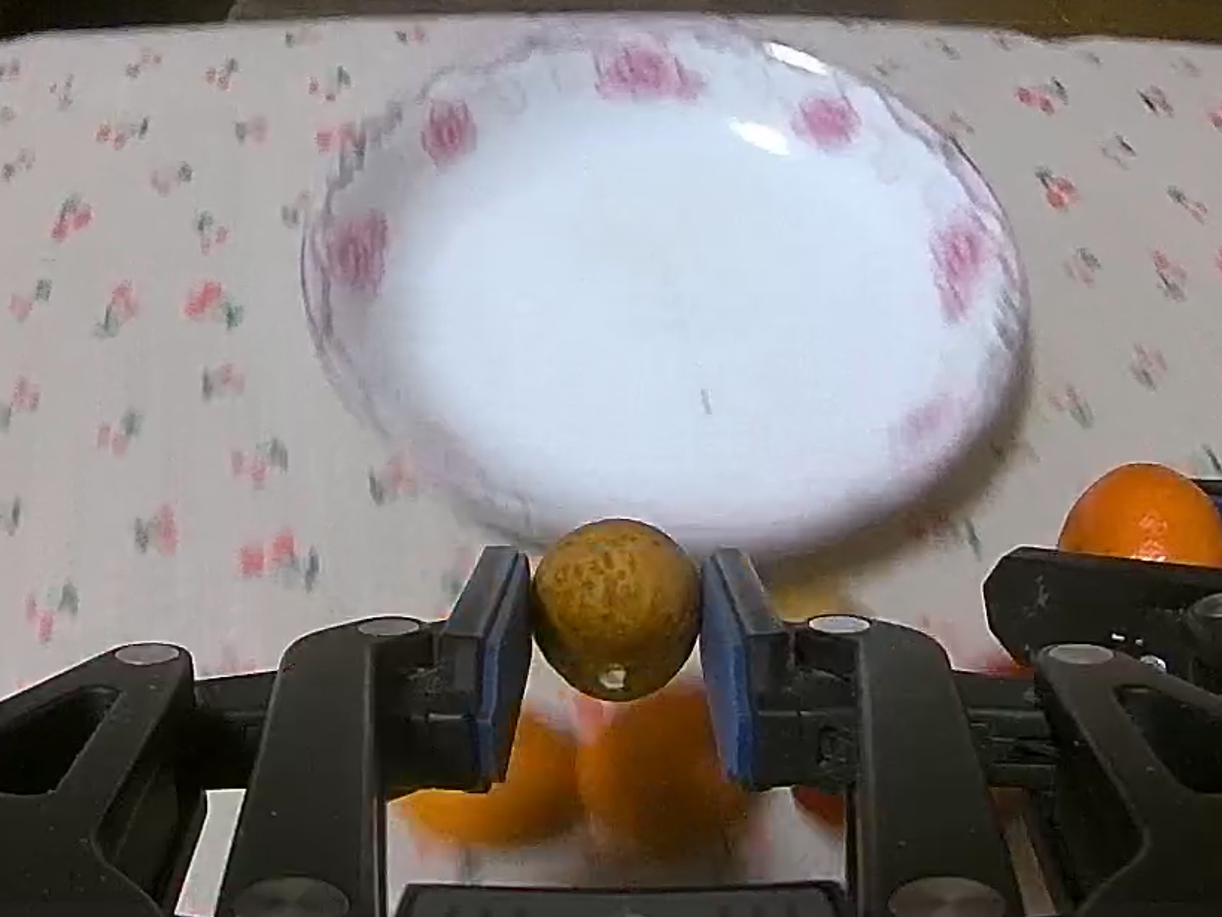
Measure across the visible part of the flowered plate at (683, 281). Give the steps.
Physical size ≈ 18.4 cm
Opposite edges: (304, 289), (1020, 289)
Size in the image = 1020 - 304 = 716 px
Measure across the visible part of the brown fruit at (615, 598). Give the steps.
Physical size ≈ 2.5 cm
Opposite edges: (615, 521), (615, 701)
Size in the image = 701 - 521 = 180 px
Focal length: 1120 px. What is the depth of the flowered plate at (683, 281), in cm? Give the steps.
Depth = focal length * physical size / size in the image = 1120 * 18.4 / 716 = 28.8 cm
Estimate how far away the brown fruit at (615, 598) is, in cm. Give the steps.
Depth = focal length * physical size / size in the image = 1120 * 2.5 / 180 = 15.6 cm
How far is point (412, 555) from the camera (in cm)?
26.1
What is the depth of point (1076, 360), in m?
0.309
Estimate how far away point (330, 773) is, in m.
0.078
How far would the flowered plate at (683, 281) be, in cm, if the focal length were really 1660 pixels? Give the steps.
Depth = focal length * physical size / size in the image = 1660 * 18.4 / 716 = 42.7 cm
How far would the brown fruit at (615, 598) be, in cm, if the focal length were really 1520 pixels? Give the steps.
Depth = focal length * physical size / size in the image = 1520 * 2.5 / 180 = 21.1 cm
